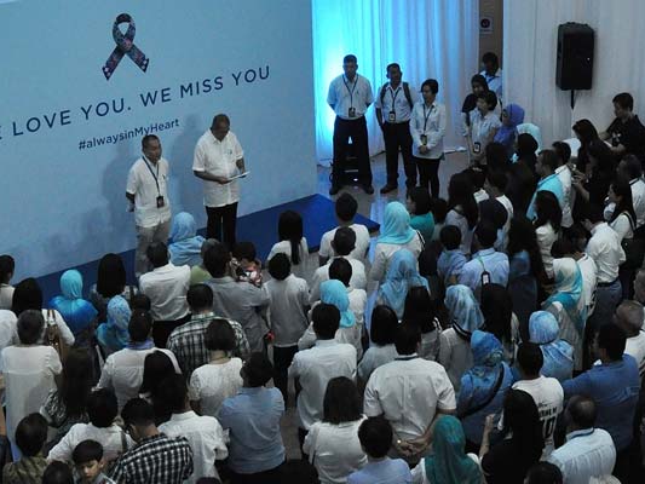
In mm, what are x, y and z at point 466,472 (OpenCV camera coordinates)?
(653, 1046, 5010)

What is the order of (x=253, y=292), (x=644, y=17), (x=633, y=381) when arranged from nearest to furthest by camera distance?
(x=633, y=381)
(x=253, y=292)
(x=644, y=17)

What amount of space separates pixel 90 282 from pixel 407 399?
16.3ft

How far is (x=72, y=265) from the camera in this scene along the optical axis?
407 inches

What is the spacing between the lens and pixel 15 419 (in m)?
6.40

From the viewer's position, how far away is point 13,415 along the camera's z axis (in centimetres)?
638

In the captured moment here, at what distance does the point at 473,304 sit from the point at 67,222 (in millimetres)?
5022

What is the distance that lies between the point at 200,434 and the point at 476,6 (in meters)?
10.3

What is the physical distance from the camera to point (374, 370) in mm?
5906

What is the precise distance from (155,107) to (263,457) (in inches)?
215

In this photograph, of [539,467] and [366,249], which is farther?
[366,249]

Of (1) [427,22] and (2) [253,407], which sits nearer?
(2) [253,407]

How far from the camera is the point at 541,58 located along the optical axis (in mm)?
12142

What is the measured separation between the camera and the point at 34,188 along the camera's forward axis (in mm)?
9874

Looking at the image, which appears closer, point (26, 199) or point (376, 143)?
point (26, 199)

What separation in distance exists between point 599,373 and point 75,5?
600 centimetres

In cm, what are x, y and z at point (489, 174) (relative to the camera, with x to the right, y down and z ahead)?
(132, -53, 872)

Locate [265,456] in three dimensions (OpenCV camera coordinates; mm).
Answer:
(-299, 1129, 5809)

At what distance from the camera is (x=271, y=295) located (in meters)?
7.29

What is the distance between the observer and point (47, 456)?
543cm

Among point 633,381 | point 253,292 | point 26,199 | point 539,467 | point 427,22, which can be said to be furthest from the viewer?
point 427,22

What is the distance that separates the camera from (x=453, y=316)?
643 cm

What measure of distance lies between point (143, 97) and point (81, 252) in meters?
1.57
